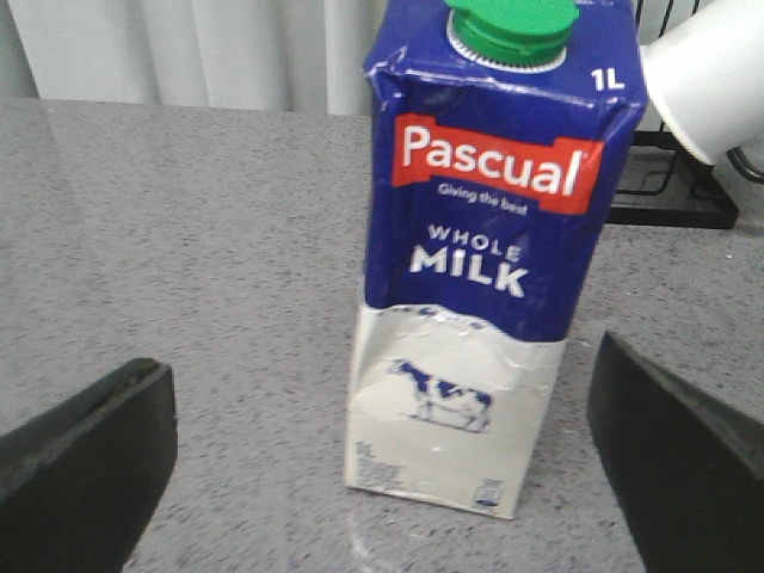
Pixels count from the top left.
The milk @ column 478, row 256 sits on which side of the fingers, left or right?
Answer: right
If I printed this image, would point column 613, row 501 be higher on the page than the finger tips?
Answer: no
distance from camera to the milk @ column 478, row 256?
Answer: ~17.6 cm
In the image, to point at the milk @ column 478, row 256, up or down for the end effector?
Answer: up
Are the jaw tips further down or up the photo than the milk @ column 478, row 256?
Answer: down
